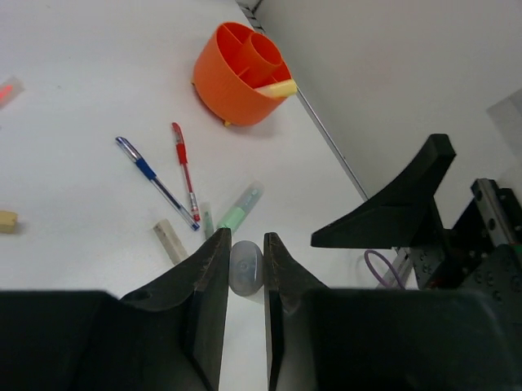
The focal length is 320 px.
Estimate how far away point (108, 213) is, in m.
0.347
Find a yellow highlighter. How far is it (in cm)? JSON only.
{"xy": [276, 87], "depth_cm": 48.0}
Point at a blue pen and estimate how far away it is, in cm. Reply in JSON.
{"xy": [156, 181], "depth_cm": 39.7}
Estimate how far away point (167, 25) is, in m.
0.545
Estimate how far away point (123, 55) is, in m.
0.456
